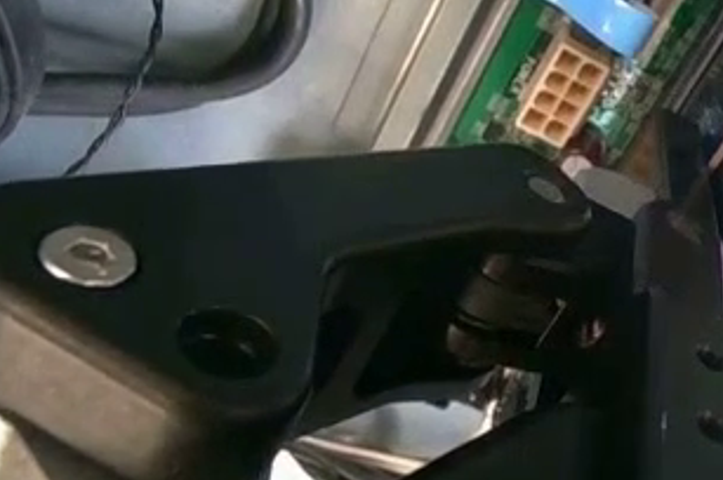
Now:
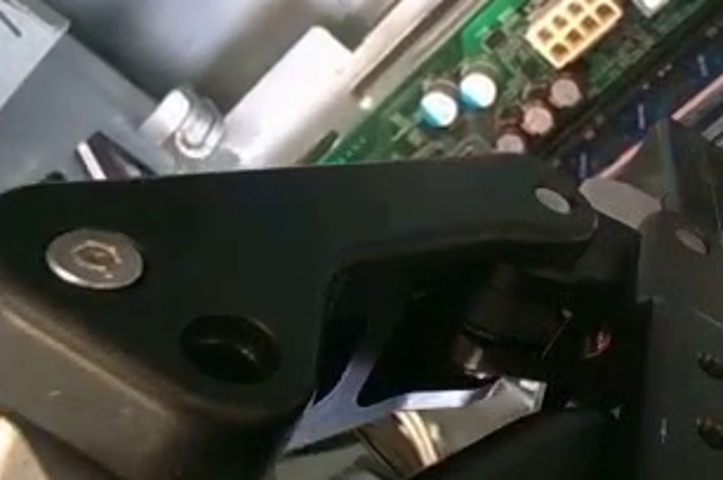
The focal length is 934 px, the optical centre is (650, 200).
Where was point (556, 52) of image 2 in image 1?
[554, 131]
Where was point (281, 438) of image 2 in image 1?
on the gripper
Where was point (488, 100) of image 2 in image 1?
hidden
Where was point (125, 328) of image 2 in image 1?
on the gripper
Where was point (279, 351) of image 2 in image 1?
on the gripper
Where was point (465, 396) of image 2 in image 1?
on the gripper
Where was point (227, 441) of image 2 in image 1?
on the gripper
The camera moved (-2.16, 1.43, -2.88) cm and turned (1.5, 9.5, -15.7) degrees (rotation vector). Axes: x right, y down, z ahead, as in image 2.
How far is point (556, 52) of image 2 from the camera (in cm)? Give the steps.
Match in image 1: (554, 131)
Lens distortion: small
Without the rotation = (554, 131) rotated by (-1.5, -9.5, 15.7) degrees = (416, 108)
Parallax in x = 416 - 556 = -140 px
Pixels from centre = 416 - 650 = -234 px
Depth = (focal length * move right - pixels from centre * move ahead) / parallax = (934 * (-2.16) - (-234) * (-2.88)) / (-140) = (-2017.44 - 673.92) / (-140) = -2691.36 / (-140) = 19.2 cm
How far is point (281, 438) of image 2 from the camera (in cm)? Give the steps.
Match in image 1: it moves with the camera, so can't triangulate
Depth ≈ 7.0 cm
